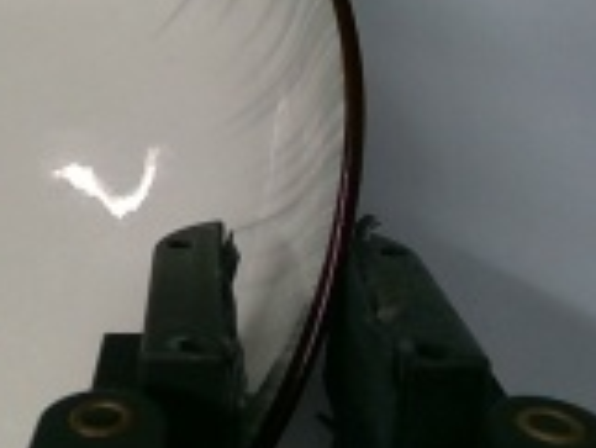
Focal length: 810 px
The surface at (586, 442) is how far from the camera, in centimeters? Roughly 6.8 cm.
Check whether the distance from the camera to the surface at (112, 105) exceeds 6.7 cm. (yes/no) yes
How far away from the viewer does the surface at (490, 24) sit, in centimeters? Depth: 14.8 cm.
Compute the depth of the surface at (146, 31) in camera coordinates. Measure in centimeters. About 14.8 cm.
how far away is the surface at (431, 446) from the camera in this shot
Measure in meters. Its depth is about 0.071 m.
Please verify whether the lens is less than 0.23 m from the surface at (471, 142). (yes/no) yes
